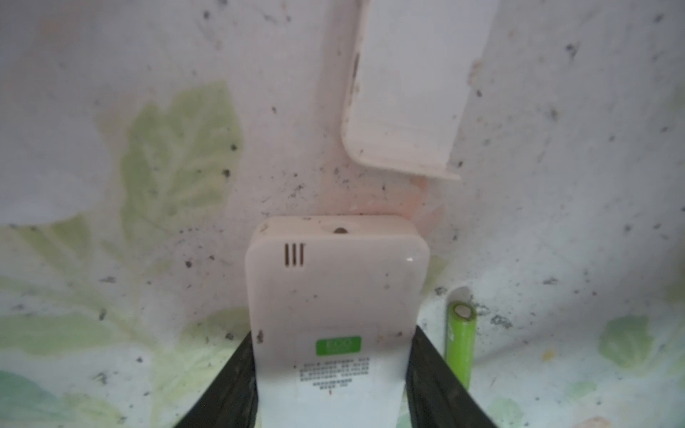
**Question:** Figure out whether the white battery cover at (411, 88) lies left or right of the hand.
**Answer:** right

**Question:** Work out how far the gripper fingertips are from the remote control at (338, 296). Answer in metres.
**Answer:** 0.036

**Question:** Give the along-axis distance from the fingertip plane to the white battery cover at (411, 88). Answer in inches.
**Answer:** 0.4

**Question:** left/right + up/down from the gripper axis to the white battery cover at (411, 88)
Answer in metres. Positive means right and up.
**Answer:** 0.022, 0.085

